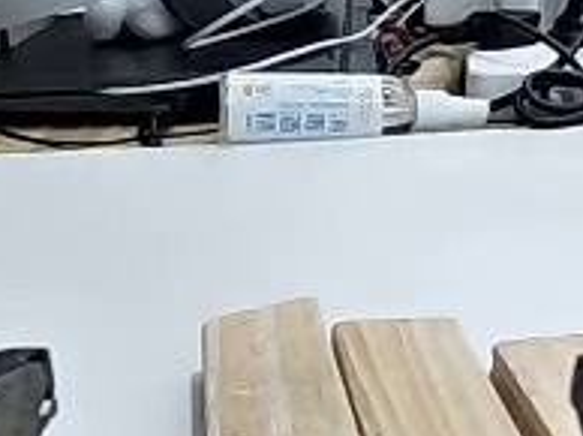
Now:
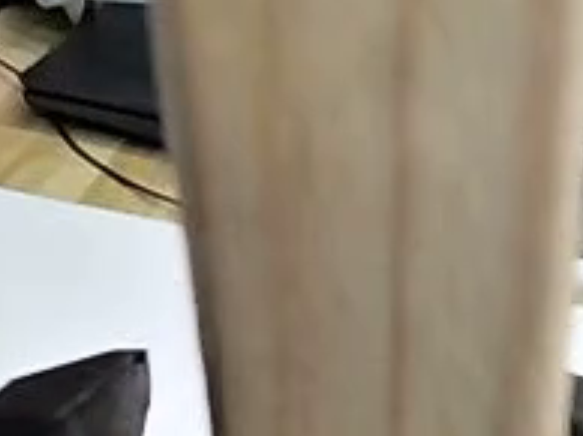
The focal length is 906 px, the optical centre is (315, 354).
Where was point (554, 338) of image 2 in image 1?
moved
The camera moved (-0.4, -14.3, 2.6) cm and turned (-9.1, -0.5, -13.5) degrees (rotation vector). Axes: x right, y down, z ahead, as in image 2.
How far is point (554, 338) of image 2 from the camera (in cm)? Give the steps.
Same point in image 1: it moved, so can't triangulate
Estimated depth ≈ 5.8 cm
